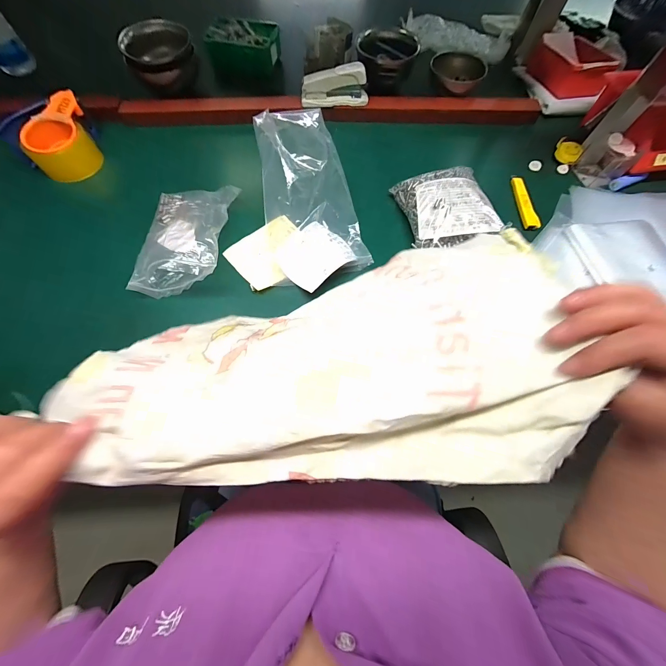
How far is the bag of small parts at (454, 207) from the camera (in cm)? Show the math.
Opposite edges: (389, 191), (504, 227)
Actual size: about 18.7 cm
Size in pixels = sqrt((504 - 389)^2 + (227 - 191)^2) = 121 px
Focal length: about 280 px
Depth = focal length * actual size / size in pixels = 280 * 18.7 / 121 = 43.3 cm
